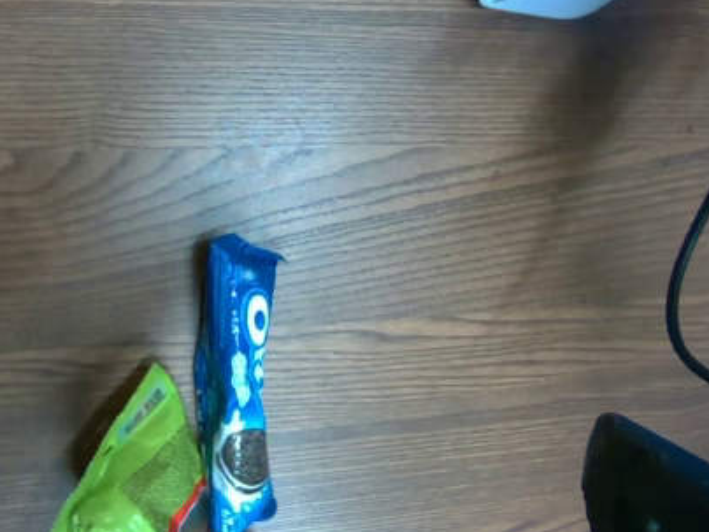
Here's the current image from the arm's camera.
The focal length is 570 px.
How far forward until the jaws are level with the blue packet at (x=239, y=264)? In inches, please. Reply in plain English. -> The blue packet at (x=239, y=264) lies ahead of the gripper tips, along the gripper axis, by 8.7 inches.
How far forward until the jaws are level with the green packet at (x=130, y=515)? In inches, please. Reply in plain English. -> The green packet at (x=130, y=515) lies ahead of the gripper tips, along the gripper axis, by 5.3 inches.
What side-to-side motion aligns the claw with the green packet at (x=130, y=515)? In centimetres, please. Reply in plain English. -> The sideways correction needed to align the end effector with the green packet at (x=130, y=515) is 7.9 centimetres left.
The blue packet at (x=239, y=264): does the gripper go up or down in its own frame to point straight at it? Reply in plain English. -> In the tool frame, pointing straight at the blue packet at (x=239, y=264) requires the gripper to move down.
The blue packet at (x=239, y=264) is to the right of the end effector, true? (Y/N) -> N
